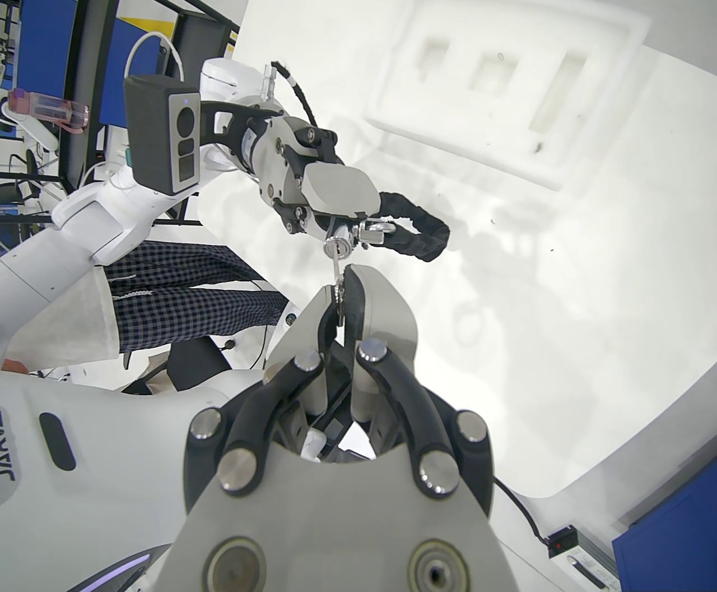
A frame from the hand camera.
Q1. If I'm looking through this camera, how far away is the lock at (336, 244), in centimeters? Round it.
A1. 17 centimeters

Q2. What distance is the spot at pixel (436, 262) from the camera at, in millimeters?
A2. 435 millimeters

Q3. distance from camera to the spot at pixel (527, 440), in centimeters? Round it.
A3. 40 centimeters

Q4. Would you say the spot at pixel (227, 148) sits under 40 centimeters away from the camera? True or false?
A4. true

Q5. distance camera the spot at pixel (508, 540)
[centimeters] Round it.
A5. 106 centimeters

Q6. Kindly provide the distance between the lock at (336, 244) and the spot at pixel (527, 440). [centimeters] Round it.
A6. 45 centimeters

